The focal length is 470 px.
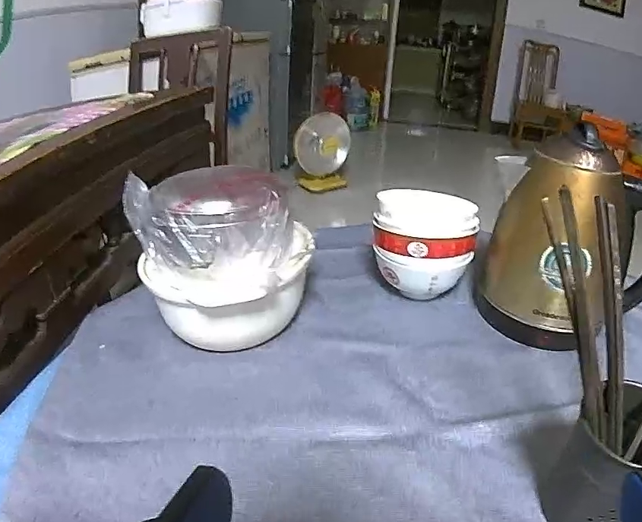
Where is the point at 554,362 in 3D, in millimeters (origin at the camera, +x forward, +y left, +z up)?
(427, -238, -101)

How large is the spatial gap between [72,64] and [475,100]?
4.01 m

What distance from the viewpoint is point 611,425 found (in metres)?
0.25

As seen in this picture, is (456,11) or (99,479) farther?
(456,11)

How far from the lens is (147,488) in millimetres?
312

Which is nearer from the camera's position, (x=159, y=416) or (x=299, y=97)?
(x=159, y=416)

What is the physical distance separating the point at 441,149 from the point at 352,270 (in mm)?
3256

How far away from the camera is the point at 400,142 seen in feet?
12.23

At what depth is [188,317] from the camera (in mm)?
423

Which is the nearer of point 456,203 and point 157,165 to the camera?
point 456,203

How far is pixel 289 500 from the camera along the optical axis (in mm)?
304

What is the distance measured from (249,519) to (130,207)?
29.5cm

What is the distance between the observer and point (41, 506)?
288 millimetres

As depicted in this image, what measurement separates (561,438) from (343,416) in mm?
189

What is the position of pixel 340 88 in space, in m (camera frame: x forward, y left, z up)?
(4.013, -0.119, 1.554)

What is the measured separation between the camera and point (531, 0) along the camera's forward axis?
3.63 m

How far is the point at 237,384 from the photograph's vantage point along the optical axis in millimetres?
415

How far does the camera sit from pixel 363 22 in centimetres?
419.0

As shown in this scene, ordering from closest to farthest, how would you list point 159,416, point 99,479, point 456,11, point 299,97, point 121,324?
point 99,479 → point 159,416 → point 121,324 → point 299,97 → point 456,11

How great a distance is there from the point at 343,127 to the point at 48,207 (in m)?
2.21

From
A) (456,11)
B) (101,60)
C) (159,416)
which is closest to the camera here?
(159,416)

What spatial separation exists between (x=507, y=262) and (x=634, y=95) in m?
4.70

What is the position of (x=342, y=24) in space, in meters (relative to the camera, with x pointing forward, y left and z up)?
(4.209, -0.096, 2.343)
